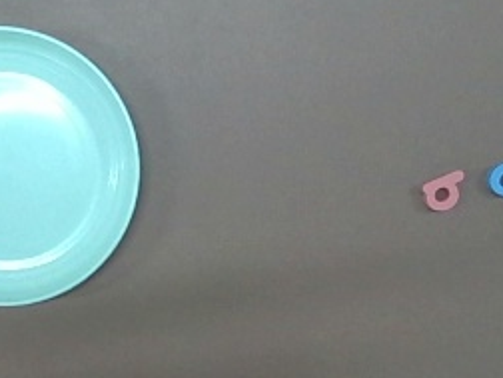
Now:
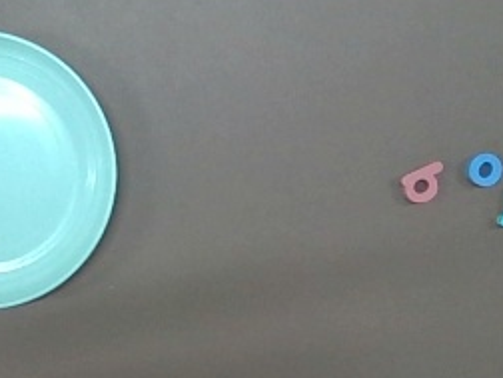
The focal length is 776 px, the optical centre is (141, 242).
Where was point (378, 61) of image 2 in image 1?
[402, 68]
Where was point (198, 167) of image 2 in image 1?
[220, 169]
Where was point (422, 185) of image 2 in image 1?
[443, 193]
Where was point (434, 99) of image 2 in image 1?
[457, 107]
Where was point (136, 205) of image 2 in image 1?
[157, 205]
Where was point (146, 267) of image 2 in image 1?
[166, 267]
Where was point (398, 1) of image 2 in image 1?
[424, 9]
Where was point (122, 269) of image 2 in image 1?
[142, 269]
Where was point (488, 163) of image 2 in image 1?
out of view
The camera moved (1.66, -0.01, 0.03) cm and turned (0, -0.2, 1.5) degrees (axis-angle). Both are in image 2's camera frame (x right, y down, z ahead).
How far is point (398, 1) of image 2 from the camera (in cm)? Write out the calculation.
In image 1: (424, 9)
Lens distortion: small
Without the rotation = (424, 9) rotated by (0, 0.2, -1.5) degrees = (421, 1)
Parallax in x = 421 − 398 = 23 px
Pixels from centre = 421 − 141 = 280 px
Depth = (focal length × move right − pixels from centre × move ahead) ÷ parallax = (776 × 1.66 − 280 × 0.03) ÷ 23 = (1288.16 − 8.4) ÷ 23 = 1279.76 ÷ 23 = 55.6 cm
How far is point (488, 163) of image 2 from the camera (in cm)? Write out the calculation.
In image 1: out of view, so can't triangulate
Depth by eye ≈ 57.7 cm
